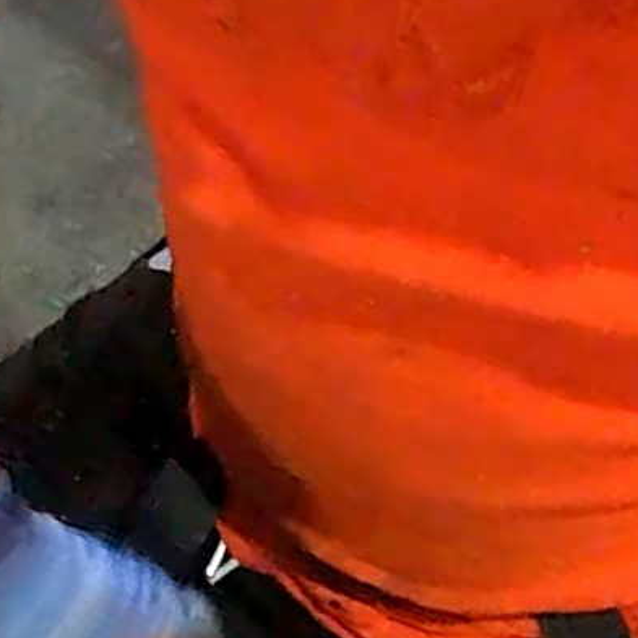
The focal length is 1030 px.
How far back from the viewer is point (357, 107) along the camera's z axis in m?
0.237

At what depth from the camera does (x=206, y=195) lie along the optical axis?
0.975 feet

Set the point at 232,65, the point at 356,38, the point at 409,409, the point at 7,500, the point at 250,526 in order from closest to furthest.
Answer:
1. the point at 356,38
2. the point at 232,65
3. the point at 409,409
4. the point at 7,500
5. the point at 250,526

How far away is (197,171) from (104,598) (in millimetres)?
145

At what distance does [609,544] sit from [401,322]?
4.91 inches

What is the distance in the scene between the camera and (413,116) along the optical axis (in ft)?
0.753

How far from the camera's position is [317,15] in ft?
0.750

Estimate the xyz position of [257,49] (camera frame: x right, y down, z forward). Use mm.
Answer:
(-14, -62, 246)

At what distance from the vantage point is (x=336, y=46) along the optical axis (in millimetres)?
230

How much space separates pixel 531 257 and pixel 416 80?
0.048 meters

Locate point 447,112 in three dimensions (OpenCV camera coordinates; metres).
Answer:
(0.027, -0.044, 0.225)

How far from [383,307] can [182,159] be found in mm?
74

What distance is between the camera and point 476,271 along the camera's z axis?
24.7 cm

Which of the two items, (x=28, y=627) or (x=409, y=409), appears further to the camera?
(x=28, y=627)

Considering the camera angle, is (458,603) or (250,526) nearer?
(458,603)

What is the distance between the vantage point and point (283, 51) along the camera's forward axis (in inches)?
9.48

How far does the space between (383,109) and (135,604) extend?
0.195 m

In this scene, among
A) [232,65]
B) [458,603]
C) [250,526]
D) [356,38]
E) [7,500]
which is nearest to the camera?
[356,38]

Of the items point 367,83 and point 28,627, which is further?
point 28,627

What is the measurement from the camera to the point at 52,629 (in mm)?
330

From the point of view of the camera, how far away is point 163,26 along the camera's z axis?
0.261 metres

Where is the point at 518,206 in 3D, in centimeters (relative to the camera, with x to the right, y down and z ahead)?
(4.4, -2.5, 23.1)

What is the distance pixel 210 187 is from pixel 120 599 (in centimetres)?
14.2
